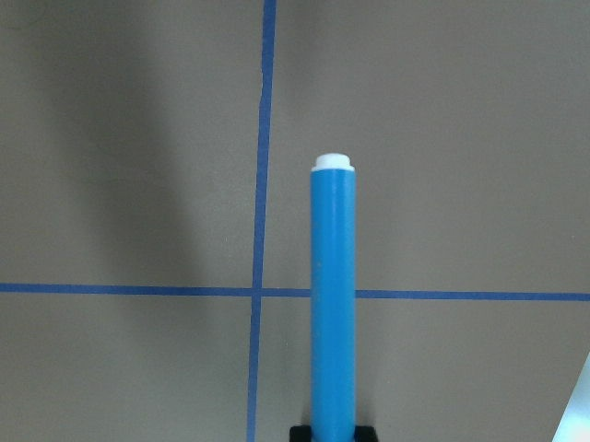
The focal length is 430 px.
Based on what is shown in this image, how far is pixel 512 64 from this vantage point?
0.37m

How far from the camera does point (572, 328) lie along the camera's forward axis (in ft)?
1.61

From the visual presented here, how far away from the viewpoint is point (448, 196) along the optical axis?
0.42 m

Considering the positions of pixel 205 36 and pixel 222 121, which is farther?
pixel 222 121

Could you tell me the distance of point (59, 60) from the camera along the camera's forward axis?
0.34 metres

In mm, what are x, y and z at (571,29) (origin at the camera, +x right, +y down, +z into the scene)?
(237, -164, 363)

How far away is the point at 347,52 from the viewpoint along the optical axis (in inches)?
14.10

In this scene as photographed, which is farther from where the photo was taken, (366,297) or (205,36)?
(366,297)

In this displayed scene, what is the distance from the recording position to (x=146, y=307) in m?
0.44

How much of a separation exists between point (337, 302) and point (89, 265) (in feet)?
1.15

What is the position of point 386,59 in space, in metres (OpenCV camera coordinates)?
(0.078, -0.137, 0.362)

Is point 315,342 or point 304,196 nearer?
point 315,342

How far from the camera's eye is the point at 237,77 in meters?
0.36

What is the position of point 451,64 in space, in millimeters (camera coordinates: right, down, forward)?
(135, -134, 368)

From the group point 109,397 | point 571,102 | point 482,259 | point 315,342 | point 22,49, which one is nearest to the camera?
point 315,342

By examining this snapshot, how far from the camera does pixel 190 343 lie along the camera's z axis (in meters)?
0.46

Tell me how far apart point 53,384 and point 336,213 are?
47.1 centimetres

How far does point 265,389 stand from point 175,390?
103 millimetres

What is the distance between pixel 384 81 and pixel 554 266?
0.912ft

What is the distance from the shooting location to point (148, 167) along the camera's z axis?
383mm

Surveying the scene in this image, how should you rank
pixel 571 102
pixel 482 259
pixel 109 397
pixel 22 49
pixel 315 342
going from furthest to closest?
pixel 109 397 → pixel 482 259 → pixel 571 102 → pixel 22 49 → pixel 315 342

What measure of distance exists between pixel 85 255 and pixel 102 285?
0.04 meters

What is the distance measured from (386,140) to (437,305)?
0.20 m
